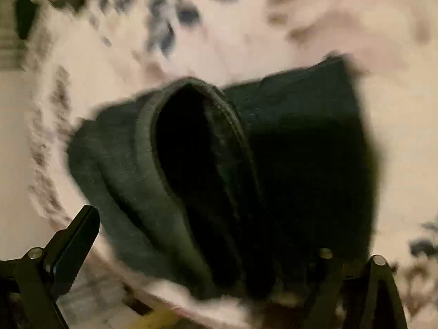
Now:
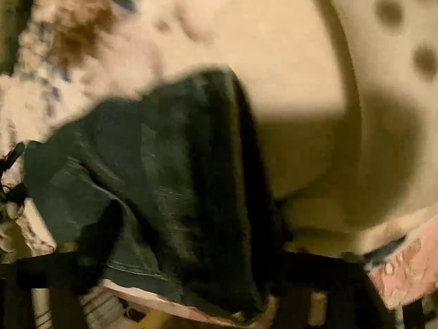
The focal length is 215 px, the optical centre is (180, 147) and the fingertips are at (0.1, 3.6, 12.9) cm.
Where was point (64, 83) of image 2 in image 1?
[208, 1]
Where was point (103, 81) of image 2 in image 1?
[302, 19]
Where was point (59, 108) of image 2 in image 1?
[183, 39]
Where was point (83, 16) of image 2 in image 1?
out of view
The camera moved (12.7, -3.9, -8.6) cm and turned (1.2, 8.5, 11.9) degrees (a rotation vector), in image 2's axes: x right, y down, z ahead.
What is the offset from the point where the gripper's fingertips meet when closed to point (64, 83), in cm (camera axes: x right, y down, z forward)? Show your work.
Same point in image 1: (208, 1)
Lens distortion: too large to triangulate
Estimated depth: about 24.6 cm
Right of the camera: about -15.3 cm
Down from the camera: about -8.4 cm
Offset = (right, down, depth) - fingertips = (-15.3, -8.4, 24.6) - (0.1, 3.6, 12.9) = (-15.4, -12.0, 11.7) cm
Is that point where the fingertips would close? no
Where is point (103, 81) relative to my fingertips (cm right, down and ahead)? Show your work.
Same point in image 1: (302, 19)
Lens distortion: too large to triangulate
Estimated depth: about 20.3 cm
Right of the camera: about -7.9 cm
Down from the camera: about -6.8 cm
Offset = (right, down, depth) - fingertips = (-7.9, -6.8, 20.3) - (0.1, 3.6, 12.9) = (-8.0, -10.4, 7.4) cm
Is that point where the fingertips would close? no
